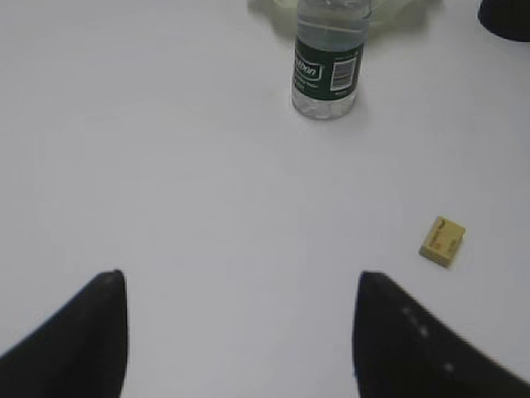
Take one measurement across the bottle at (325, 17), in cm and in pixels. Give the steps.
Actual size ≈ 5.6 cm
Edges: (297, 16), (369, 21)
Size in pixels = √((369 - 297)² + (21 - 16)²) = 72 px
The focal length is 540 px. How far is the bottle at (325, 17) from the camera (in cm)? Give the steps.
Depth = focal length · actual size / size in pixels = 540 · 5.6 / 72 = 42.0 cm
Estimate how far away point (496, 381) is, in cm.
7.7
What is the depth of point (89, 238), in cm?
41.3
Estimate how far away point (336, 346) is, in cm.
35.3
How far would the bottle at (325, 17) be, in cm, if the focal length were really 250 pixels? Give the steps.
Depth = focal length · actual size / size in pixels = 250 · 5.6 / 72 = 19.4 cm
